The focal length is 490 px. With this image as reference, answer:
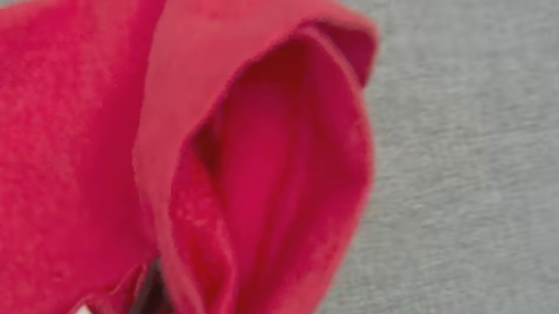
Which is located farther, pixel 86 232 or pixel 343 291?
pixel 343 291

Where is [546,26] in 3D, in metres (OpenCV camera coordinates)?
(0.075, -0.036, 0.163)

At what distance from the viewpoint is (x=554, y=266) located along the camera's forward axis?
0.474 ft

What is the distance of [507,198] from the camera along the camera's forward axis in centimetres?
14.5

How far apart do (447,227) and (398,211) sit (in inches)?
0.55

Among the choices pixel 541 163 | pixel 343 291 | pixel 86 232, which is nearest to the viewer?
pixel 86 232

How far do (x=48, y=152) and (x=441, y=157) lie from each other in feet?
0.332

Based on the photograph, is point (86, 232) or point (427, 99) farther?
point (427, 99)

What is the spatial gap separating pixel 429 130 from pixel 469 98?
15mm

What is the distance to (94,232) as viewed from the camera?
0.330ft

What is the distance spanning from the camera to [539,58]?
159 mm

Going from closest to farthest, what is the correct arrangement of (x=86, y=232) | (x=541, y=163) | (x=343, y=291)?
(x=86, y=232) → (x=343, y=291) → (x=541, y=163)

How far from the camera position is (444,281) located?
134 millimetres

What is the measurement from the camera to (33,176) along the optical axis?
10.1 cm

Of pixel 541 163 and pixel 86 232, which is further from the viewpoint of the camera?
pixel 541 163

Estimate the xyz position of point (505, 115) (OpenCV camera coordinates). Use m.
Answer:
(0.060, -0.010, 0.151)

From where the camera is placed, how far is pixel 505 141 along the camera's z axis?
0.489 ft

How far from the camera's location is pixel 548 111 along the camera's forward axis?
15.6 centimetres

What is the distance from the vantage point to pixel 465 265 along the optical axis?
0.449 feet

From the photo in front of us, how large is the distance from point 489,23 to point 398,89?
0.117ft

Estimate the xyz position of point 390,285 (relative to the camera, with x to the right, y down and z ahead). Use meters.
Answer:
(0.028, 0.033, 0.130)

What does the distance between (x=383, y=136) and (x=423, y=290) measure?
0.041 meters
